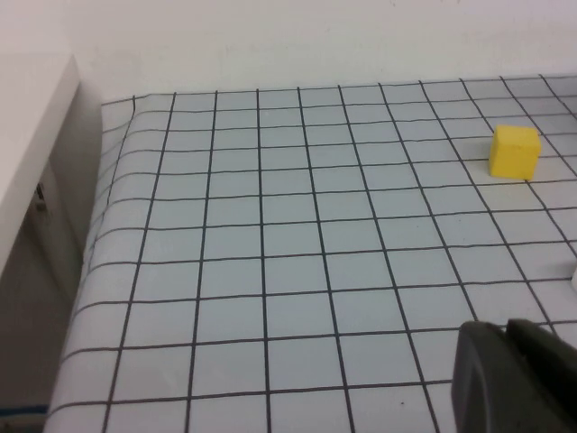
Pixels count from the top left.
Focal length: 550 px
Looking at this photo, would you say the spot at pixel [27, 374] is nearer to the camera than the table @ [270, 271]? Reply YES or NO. NO.
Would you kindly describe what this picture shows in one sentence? A pale surface ruled with dark grid lines has a yellow block near its upper right, with part of a white object at the right edge and a dark gripper part in the lower right corner.
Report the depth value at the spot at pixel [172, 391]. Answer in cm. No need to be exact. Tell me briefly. Along the camera's viewing axis, the spot at pixel [172, 391] is 37 cm out.
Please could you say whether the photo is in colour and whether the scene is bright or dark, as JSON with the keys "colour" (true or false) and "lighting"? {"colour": true, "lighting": "bright"}
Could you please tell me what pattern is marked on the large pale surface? It is marked with a grid of thin dark lines.
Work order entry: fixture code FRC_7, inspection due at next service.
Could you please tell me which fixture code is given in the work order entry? The fixture code given is FRC_7.
